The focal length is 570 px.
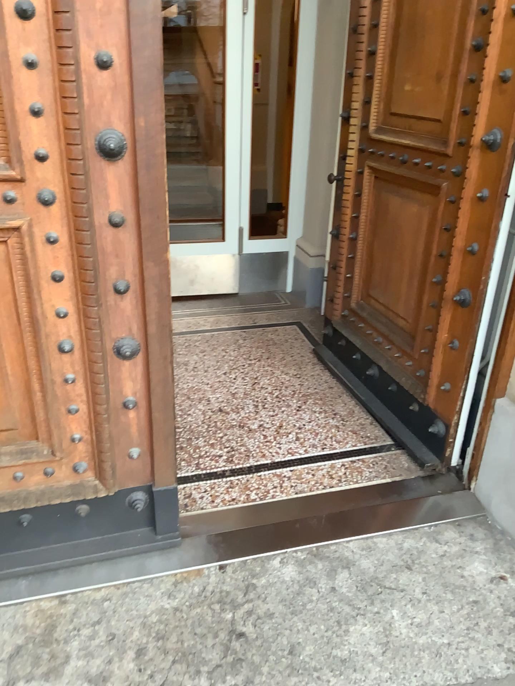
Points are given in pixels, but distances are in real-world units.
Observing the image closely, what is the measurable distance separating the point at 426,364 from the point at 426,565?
0.81 meters

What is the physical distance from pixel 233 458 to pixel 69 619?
94 cm

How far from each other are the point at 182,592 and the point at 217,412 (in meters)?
1.07

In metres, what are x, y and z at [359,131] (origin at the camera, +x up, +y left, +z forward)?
(0.98, -0.49, 2.73)

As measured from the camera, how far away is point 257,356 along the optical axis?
11.0ft

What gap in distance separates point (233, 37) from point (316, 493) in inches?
110

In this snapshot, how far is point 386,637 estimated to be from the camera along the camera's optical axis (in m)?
1.71

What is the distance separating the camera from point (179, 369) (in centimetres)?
318

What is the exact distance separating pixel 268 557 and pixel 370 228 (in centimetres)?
162

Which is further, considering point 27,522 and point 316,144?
point 316,144

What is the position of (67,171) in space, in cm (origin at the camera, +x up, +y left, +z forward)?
(41, 48, 144)

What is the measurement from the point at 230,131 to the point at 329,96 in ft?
2.34

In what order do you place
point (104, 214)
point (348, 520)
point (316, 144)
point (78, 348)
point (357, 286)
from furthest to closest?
point (316, 144), point (357, 286), point (348, 520), point (78, 348), point (104, 214)

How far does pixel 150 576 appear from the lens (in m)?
1.88

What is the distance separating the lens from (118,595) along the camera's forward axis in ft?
5.94

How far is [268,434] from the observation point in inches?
105

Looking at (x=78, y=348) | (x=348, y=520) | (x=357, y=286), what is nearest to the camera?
(x=78, y=348)

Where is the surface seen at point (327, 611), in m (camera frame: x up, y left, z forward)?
(-0.86, -0.22, 1.78)

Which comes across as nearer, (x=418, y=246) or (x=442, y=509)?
(x=442, y=509)

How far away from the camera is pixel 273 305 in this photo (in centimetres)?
404

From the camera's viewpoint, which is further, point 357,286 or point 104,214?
point 357,286

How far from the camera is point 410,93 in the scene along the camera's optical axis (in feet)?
7.74

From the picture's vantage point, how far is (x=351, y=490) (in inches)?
90.8
